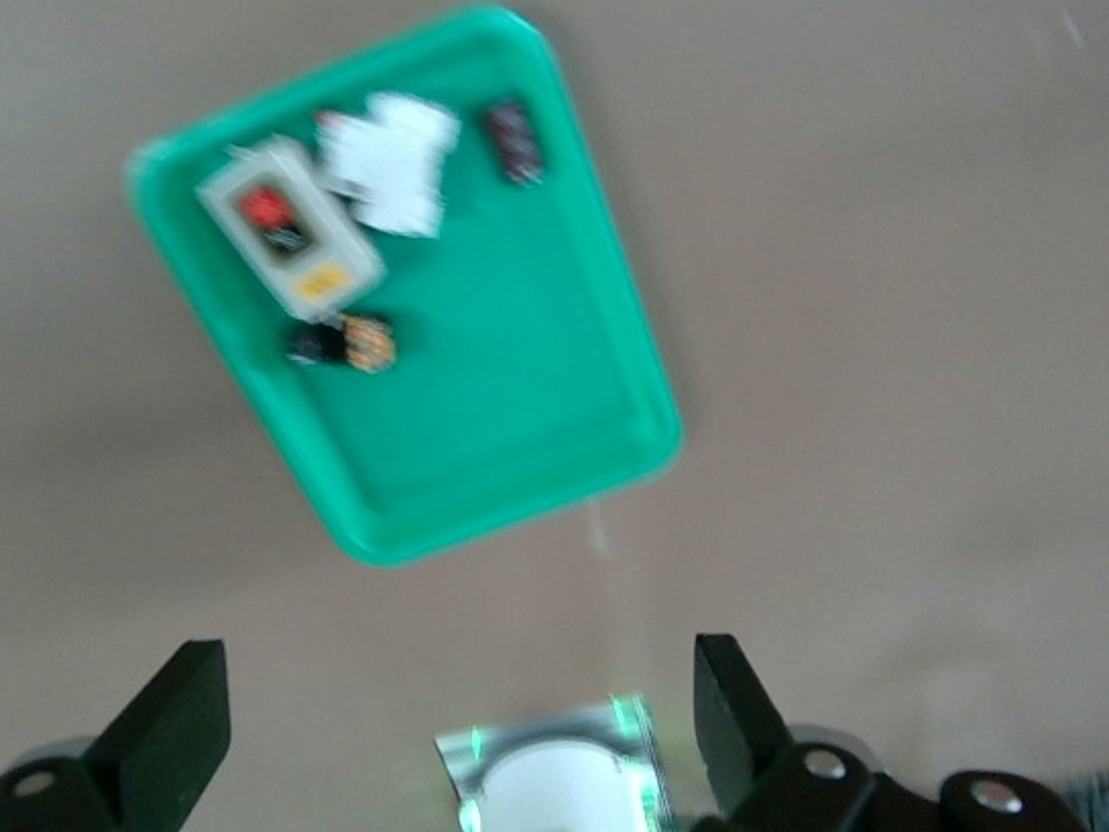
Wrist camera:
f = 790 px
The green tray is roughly 26.2 centimetres across.
